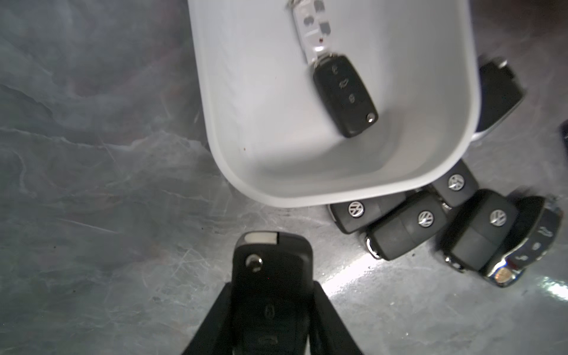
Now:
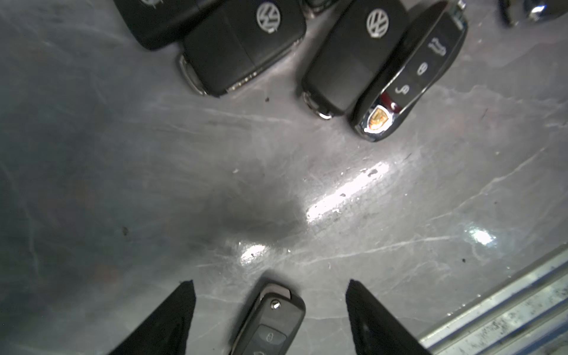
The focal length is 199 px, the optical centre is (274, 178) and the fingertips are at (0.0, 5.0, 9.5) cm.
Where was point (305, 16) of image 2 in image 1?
[446, 213]
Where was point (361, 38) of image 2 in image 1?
[487, 226]
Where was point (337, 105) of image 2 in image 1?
[471, 265]
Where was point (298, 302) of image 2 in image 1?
out of view
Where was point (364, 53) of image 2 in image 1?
[489, 235]
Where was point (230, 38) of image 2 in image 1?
[401, 231]
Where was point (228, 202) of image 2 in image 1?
[386, 326]
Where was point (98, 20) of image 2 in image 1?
[309, 213]
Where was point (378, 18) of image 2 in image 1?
[498, 214]
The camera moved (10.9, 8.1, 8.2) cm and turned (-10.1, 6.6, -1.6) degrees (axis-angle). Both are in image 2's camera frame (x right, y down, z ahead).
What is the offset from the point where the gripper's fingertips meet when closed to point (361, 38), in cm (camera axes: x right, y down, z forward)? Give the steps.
In image 1: (487, 226)
Lens distortion: small
With the camera's turn undone = (487, 226) rotated by (10.1, -6.6, 1.6) degrees = (438, 192)
Disparity in y = 192 − 38 = 154 px
Pixels from centre = 192 − 178 = 14 px
Depth = (focal length × move down − pixels from centre × move ahead) ÷ disparity = (199 × 8.1 − 14 × 8.2) ÷ 154 = (1611.9 − 114.8) ÷ 154 = 1497.1 ÷ 154 = 9.7 cm
Right of the camera ≈ 4.3 cm
Down from the camera ≈ -6.5 cm
From the fingertips = (right, down, depth) − fingertips = (4.3, -6.5, 9.7) − (0.0, 5.0, 9.5) = (4.3, -11.5, 0.2) cm
Would closing now pinch that exact spot? no
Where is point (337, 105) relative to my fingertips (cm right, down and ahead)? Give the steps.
In image 1: (471, 265)
Lens distortion: small, but non-square pixels can throw off triangulation
Depth ≈ 10.9 cm
Right of the camera ≈ 3.5 cm
Down from the camera ≈ -3.8 cm
From the fingertips = (right, down, depth) − fingertips = (3.5, -3.8, 10.9) − (0.0, 5.0, 9.5) = (3.5, -8.8, 1.4) cm
Would closing now pinch that exact spot? no
